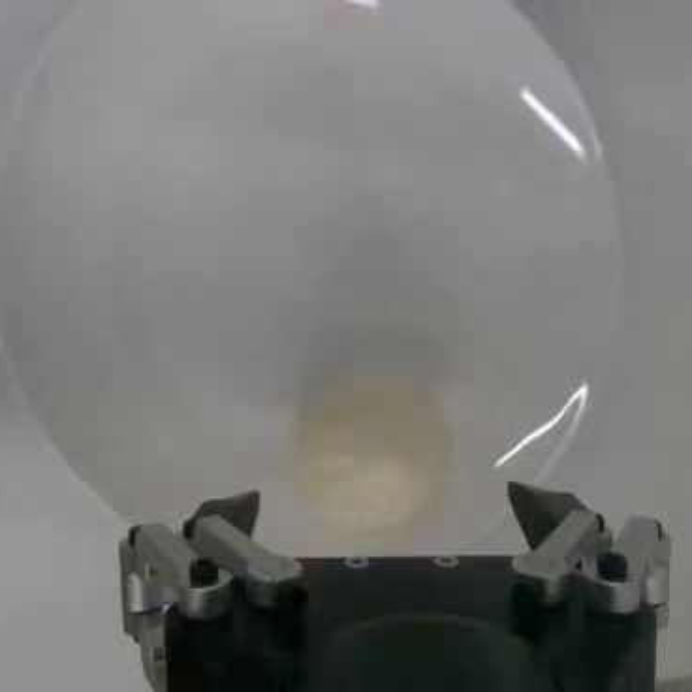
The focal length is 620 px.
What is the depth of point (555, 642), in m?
0.138
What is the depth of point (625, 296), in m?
0.371
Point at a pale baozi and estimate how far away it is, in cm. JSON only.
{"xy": [367, 448], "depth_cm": 32.9}
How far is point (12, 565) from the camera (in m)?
0.290
